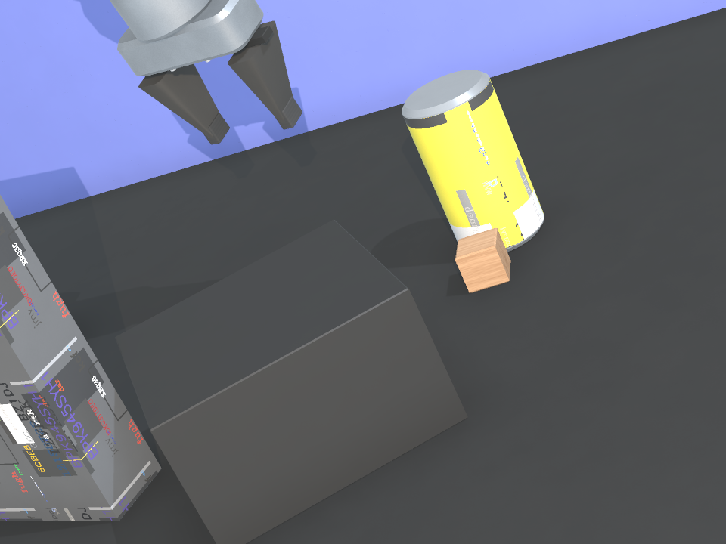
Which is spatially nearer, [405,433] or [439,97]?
[405,433]

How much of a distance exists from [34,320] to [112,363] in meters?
0.26

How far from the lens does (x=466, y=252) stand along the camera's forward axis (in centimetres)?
90.3

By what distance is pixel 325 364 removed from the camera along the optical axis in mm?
740

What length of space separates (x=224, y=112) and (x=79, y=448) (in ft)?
2.09

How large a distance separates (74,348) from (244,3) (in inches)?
10.38

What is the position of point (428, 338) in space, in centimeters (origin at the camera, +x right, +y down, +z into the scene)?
(3.7, 3.8, 75.5)

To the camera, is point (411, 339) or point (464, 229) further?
point (464, 229)

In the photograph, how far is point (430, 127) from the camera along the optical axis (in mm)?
905

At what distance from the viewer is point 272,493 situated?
75.5 cm

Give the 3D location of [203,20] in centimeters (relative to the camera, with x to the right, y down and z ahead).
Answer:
(-10.8, -17.0, 89.3)

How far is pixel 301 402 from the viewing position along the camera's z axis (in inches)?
29.24

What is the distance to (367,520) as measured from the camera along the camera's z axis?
0.73 meters

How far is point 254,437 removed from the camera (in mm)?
740

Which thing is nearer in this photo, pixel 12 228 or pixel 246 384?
pixel 246 384

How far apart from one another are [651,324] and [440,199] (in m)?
0.22

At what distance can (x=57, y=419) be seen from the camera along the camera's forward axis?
0.81 metres
